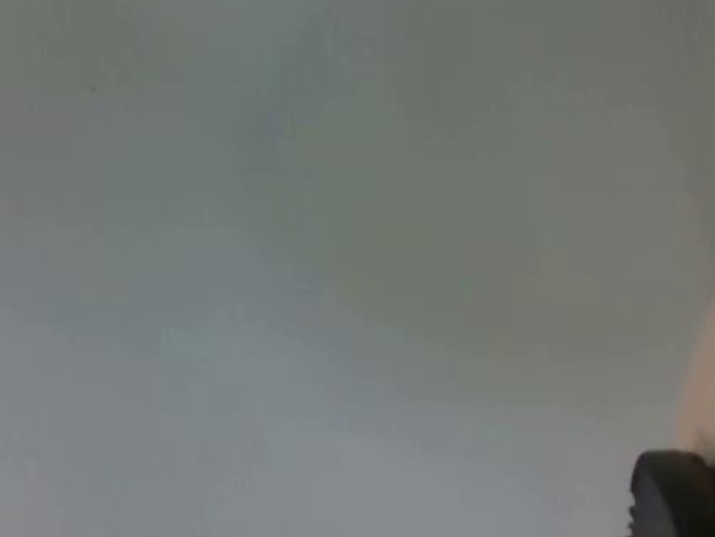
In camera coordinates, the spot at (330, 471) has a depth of 23.0 centimeters.
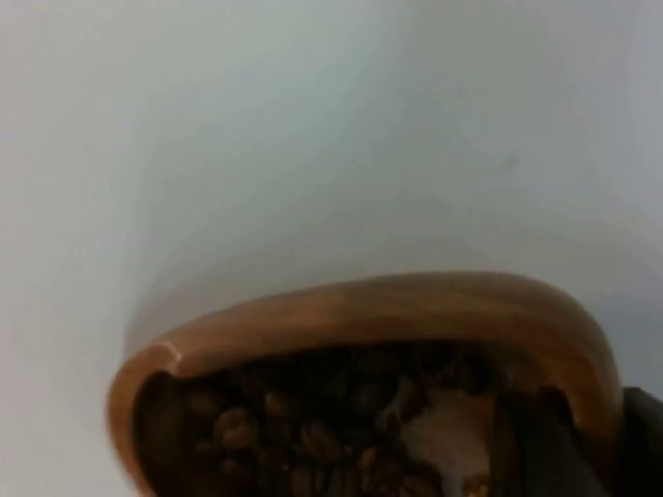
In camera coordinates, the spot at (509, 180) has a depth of 12.9 centimeters.
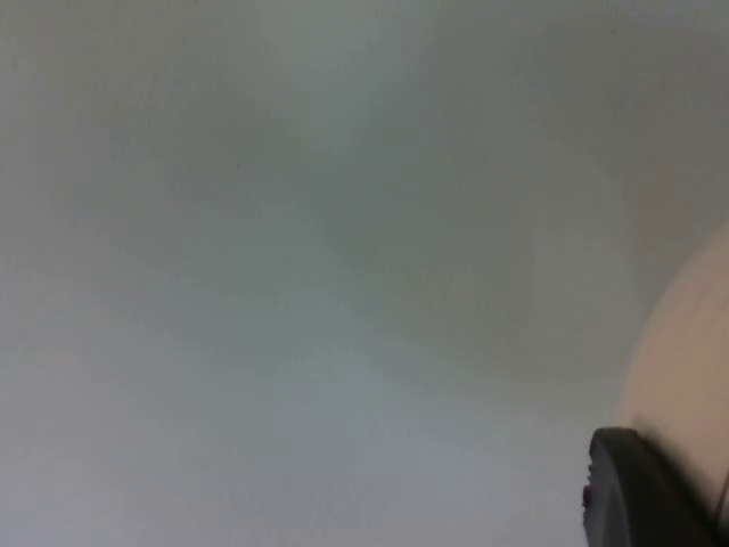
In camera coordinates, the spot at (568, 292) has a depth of 22.5 centimeters.
